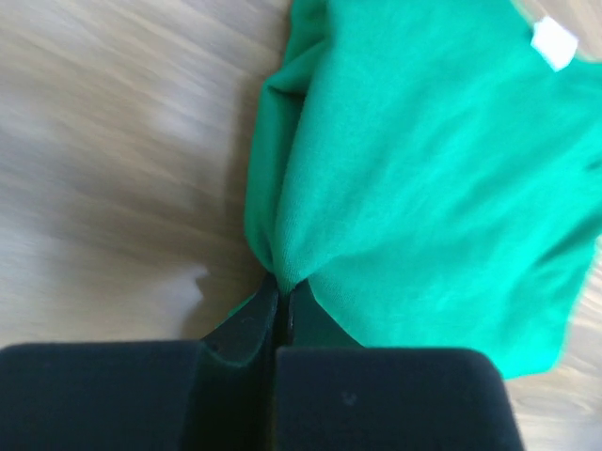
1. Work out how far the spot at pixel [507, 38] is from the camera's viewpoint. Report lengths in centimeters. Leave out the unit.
17.6
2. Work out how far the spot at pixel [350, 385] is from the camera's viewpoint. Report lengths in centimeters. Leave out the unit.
3.1
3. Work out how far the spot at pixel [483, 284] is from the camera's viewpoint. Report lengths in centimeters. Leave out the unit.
23.2
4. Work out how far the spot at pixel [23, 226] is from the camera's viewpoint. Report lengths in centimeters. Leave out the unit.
12.0
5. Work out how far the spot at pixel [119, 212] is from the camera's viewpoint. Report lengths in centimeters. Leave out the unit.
13.1
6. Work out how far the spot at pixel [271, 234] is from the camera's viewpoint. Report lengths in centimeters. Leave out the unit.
14.3
